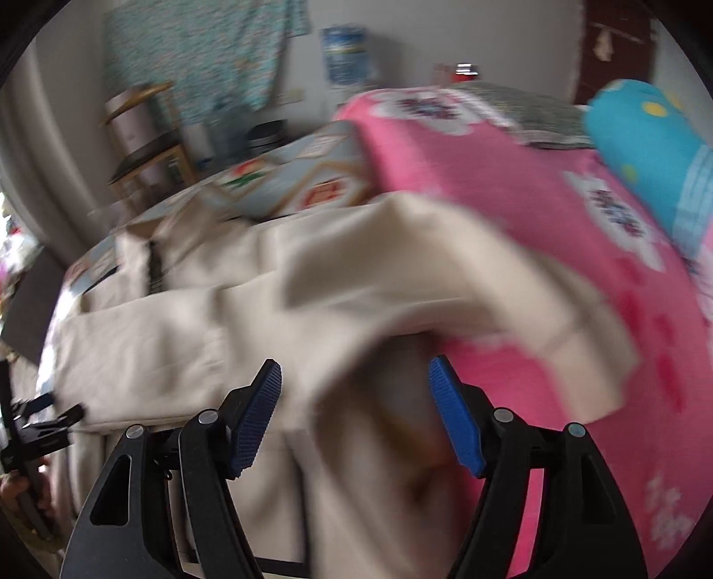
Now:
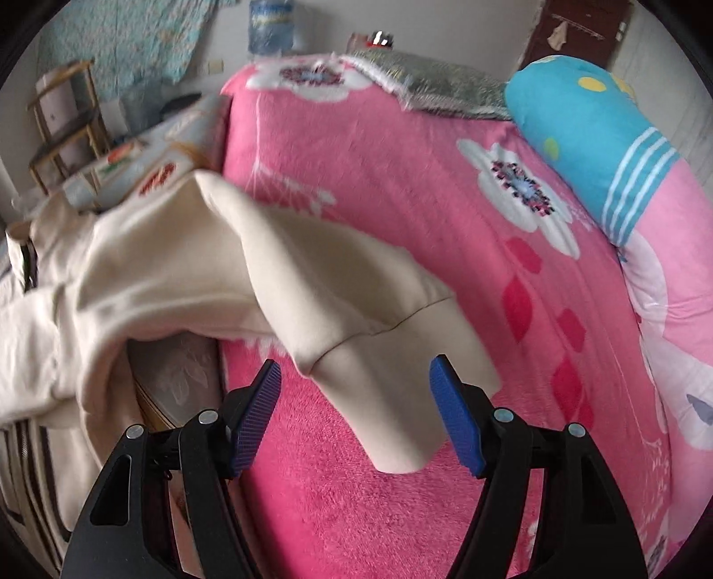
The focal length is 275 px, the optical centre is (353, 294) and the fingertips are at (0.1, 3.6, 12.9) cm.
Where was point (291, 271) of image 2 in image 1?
[534, 278]
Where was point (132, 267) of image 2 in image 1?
[344, 270]
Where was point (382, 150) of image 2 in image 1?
[521, 183]
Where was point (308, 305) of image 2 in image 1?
[551, 304]
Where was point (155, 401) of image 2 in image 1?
[387, 397]
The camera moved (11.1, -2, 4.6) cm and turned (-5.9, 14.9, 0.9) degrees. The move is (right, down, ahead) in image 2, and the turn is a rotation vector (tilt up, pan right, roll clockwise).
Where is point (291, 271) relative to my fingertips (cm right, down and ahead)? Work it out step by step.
In image 1: (534, 278)
Lens distortion: too large to triangulate
Estimated depth ~ 14.2 cm
Right of the camera = (x - centre x) * depth / focal length = (291 - 353) * 14.2 / 275 = -3.2 cm
Down from the camera = (y - centre y) * depth / focal length = (271 - 294) * 14.2 / 275 = -1.2 cm
From the fingertips = (right, down, depth) - fingertips = (-3.2, -1.2, 14.2) - (0.1, 3.6, 12.9) = (-3.3, -4.8, 1.3) cm
Between the fingers? no
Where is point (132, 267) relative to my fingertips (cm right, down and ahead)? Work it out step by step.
In image 1: (344, 270)
Lens distortion: too large to triangulate
Estimated depth ~ 15.7 cm
Right of the camera ~ -16.8 cm
Down from the camera ~ -2.1 cm
From the fingertips = (right, down, depth) - fingertips = (-16.8, -2.1, 15.7) - (0.1, 3.6, 12.9) = (-16.9, -5.7, 2.8) cm
Between the fingers? no
